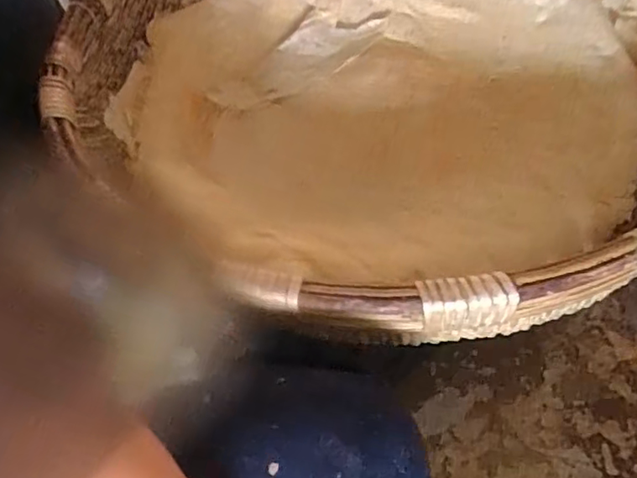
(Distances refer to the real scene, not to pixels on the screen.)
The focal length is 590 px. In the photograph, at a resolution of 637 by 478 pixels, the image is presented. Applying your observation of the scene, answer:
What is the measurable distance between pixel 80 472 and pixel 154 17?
0.66 metres

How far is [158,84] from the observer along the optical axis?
0.75 metres

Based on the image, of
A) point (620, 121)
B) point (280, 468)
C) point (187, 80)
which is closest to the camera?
point (280, 468)

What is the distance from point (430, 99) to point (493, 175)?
11.8cm

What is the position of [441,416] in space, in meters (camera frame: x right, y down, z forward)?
(0.169, 0.244, 0.801)

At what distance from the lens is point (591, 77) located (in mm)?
646

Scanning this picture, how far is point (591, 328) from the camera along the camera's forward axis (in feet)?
2.83

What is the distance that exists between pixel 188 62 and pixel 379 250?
15.28 inches

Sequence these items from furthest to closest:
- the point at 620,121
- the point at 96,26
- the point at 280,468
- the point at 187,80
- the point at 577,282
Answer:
the point at 187,80, the point at 96,26, the point at 620,121, the point at 577,282, the point at 280,468

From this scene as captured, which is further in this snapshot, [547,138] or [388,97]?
[388,97]

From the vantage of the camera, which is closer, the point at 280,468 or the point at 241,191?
the point at 280,468

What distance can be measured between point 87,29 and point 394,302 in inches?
19.92

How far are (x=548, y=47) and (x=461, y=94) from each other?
118mm

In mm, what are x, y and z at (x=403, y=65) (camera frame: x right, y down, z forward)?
(103, -207, 714)

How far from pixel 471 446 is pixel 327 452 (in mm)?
538

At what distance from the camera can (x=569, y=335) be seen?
2.830ft

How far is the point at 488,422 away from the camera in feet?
2.62

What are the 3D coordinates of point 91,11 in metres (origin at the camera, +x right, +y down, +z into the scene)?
(-0.256, -0.257, 0.687)

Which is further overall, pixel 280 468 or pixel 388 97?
pixel 388 97

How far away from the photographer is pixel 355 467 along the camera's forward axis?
0.999ft

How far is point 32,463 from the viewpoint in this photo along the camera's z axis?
24.2 centimetres

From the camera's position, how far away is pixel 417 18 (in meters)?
0.81

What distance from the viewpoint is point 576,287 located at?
38.5cm
